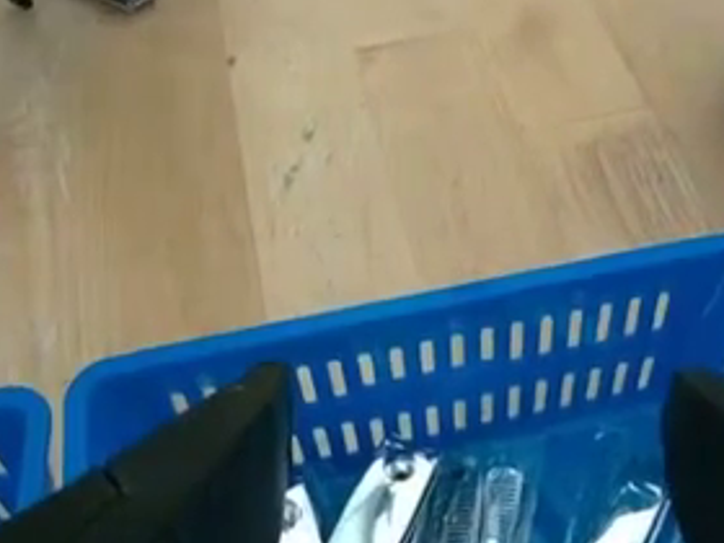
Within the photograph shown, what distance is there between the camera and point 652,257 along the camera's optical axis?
185 mm

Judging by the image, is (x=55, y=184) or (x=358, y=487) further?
(x=55, y=184)

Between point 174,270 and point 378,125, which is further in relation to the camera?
point 378,125

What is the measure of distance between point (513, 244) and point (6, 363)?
0.509 ft

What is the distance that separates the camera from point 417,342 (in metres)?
0.188

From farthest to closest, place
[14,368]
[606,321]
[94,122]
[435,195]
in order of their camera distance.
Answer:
[94,122] → [435,195] → [14,368] → [606,321]

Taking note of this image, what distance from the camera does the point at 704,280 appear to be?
0.615ft

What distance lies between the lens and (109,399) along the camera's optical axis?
17.9cm

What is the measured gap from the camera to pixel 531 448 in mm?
217

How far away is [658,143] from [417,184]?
8.3cm

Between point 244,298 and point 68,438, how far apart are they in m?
0.091

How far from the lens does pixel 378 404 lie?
20.0 centimetres

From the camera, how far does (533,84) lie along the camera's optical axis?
0.296 meters

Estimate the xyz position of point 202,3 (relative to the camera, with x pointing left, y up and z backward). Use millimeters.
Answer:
(63, 107, -334)

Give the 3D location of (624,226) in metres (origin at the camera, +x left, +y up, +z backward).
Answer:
(-0.083, 0.014, -0.259)

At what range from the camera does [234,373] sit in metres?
0.185

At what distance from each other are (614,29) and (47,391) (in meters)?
0.233

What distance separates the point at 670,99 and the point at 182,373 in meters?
0.199

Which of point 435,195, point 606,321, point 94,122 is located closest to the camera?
point 606,321

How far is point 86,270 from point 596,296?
0.522 feet

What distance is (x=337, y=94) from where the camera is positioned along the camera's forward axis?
0.300 meters

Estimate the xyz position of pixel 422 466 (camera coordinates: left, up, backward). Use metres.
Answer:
(-0.015, -0.047, -0.202)
